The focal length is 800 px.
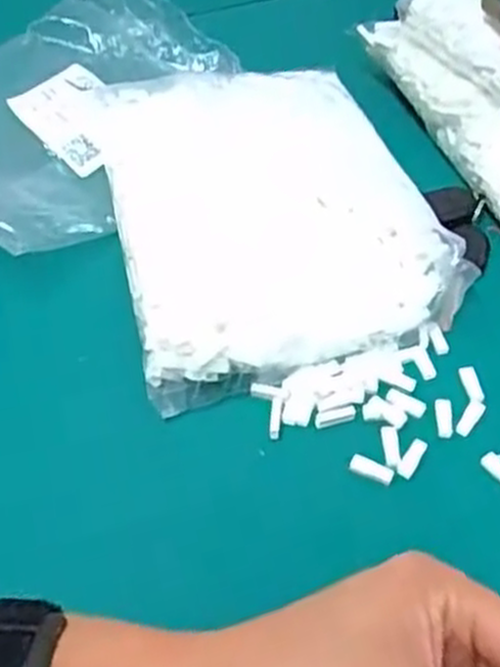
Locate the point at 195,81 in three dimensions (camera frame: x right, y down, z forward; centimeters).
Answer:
(-3.6, -16.7, 51.7)

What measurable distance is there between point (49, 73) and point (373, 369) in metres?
0.322

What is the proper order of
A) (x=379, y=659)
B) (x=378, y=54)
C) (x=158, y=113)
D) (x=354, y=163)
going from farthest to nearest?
(x=378, y=54) > (x=158, y=113) > (x=354, y=163) > (x=379, y=659)

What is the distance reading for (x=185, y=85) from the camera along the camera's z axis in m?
0.518

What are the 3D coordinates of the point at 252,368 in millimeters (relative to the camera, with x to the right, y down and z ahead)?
(1, 17, 403)

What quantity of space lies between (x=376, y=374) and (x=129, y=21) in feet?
1.142

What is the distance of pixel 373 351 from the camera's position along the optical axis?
16.45 inches

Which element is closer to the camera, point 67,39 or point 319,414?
point 319,414

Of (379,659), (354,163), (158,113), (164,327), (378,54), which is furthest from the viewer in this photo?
(378,54)

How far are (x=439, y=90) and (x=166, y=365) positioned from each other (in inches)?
11.07

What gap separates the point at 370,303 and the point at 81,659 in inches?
9.05

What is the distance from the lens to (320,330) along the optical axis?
0.413 metres

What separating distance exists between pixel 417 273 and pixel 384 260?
1.9 centimetres

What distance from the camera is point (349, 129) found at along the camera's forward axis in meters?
0.484

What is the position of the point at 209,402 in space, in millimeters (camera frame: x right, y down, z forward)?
(-20, 33, 404)

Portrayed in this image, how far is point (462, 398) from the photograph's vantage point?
408mm

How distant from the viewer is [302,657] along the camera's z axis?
24.5 cm

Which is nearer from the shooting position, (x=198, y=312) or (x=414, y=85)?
(x=198, y=312)

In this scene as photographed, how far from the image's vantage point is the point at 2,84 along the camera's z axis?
54.3cm

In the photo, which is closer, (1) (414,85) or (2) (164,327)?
(2) (164,327)

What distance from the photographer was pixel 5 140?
1.685ft

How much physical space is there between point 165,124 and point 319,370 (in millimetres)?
197

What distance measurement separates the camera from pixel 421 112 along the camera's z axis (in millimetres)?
552
